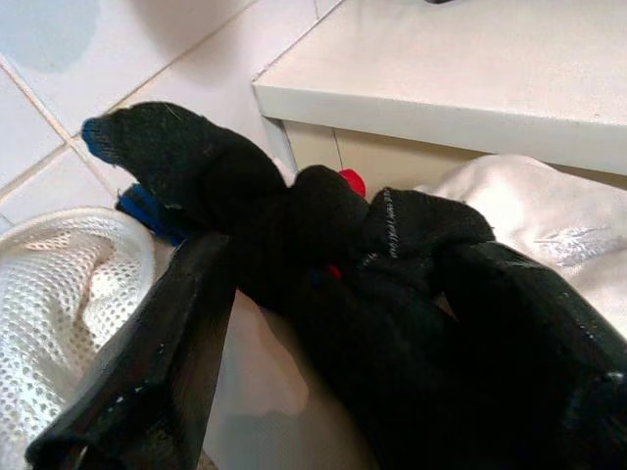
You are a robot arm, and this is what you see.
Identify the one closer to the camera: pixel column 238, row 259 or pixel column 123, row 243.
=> Pixel column 238, row 259
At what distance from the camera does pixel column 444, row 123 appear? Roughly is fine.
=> 30 centimeters
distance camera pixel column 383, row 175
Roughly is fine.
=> 41 centimeters
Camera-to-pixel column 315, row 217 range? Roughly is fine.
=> 11 centimeters
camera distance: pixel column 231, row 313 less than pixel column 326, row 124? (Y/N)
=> Y
